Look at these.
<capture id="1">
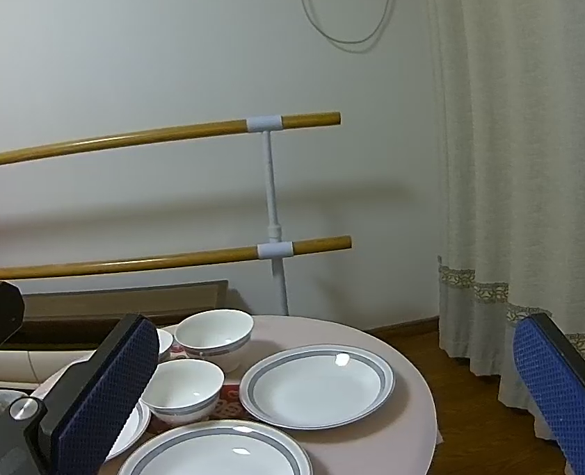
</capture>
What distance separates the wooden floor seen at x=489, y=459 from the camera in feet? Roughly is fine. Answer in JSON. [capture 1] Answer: {"result_ft": 3}
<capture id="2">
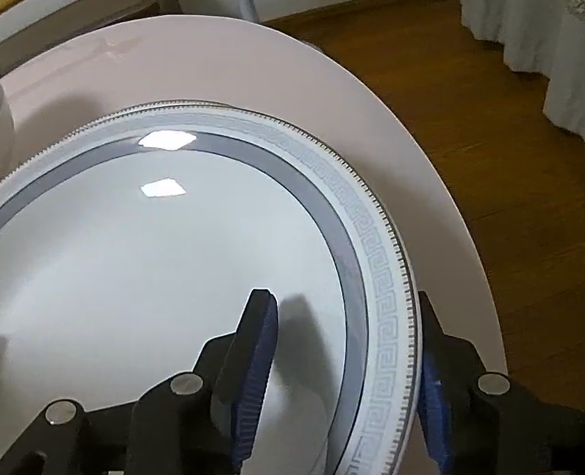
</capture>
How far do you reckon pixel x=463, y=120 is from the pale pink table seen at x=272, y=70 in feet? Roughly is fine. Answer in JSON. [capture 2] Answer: {"result_ft": 3}
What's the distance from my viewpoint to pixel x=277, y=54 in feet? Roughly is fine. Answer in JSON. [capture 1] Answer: {"result_ft": 5}
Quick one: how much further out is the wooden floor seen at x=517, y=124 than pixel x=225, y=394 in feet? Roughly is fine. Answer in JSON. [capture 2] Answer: {"result_ft": 3}
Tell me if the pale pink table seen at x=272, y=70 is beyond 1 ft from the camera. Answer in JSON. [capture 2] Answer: {"result": false}
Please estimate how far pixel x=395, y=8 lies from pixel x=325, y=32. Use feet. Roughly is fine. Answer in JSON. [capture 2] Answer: {"result_ft": 1}
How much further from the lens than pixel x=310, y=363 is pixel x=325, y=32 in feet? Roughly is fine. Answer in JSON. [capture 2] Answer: {"result_ft": 4}
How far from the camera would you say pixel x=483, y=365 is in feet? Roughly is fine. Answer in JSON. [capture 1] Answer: {"result_ft": 5}
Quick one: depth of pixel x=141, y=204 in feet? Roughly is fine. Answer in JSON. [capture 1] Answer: {"result_ft": 6}
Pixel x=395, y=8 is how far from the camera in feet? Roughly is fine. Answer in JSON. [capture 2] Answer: {"result_ft": 4}
